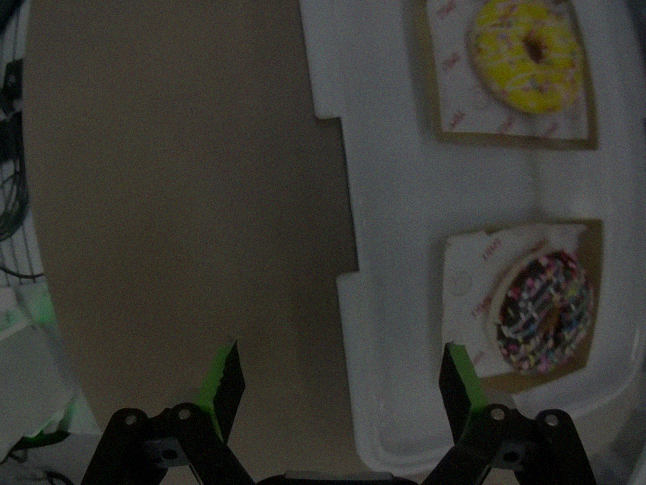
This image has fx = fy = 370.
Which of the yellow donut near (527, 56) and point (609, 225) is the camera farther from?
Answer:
Point (609, 225)
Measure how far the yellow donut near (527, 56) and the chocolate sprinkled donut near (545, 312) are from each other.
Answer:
Around 18 centimetres
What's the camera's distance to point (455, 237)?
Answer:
Around 24 centimetres
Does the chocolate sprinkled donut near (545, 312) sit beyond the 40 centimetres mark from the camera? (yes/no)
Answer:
No
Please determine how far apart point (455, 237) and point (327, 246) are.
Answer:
Around 9 centimetres
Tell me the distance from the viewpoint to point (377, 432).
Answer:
Around 26 centimetres
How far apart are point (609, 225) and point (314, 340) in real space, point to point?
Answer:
Around 28 centimetres
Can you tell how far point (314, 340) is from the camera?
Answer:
Around 26 centimetres
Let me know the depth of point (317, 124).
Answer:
Around 24 centimetres
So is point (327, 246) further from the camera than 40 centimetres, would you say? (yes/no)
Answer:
No
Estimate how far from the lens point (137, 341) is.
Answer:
Around 26 centimetres
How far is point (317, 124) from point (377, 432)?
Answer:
Around 23 centimetres
